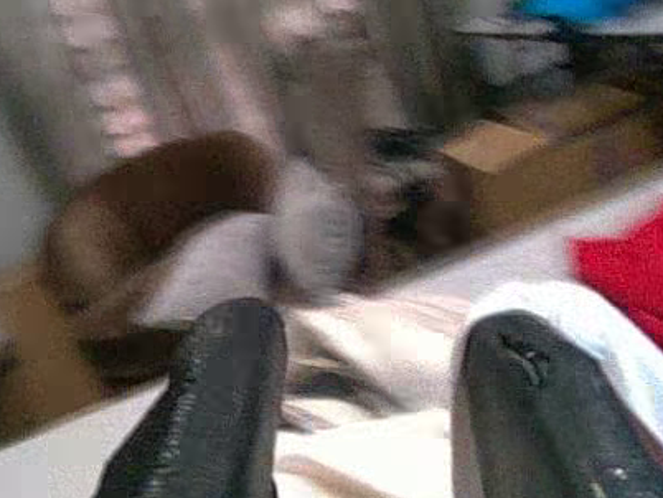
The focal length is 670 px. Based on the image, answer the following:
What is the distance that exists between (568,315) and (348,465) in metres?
0.113

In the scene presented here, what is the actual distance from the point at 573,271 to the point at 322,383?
0.771ft

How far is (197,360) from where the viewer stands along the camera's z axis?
0.077 meters

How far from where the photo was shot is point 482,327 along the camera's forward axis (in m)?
0.088

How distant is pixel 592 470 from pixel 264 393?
0.112ft

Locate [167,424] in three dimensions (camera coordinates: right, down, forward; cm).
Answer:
(-1.6, 1.7, 6.6)

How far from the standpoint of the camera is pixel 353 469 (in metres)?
0.196

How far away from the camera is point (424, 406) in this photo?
0.951 ft

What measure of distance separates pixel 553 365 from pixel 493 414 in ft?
0.039

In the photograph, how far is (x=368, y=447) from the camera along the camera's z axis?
0.664 feet

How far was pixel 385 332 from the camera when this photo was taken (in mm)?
330

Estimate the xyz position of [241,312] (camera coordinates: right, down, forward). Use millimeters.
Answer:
(-12, 9, 90)

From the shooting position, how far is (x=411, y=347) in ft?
1.033

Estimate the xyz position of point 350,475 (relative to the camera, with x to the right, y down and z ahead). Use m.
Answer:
(0.006, 0.066, 0.195)

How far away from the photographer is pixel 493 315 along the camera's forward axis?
89 millimetres

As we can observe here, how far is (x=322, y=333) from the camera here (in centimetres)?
33.1

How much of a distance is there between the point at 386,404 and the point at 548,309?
20.8 centimetres
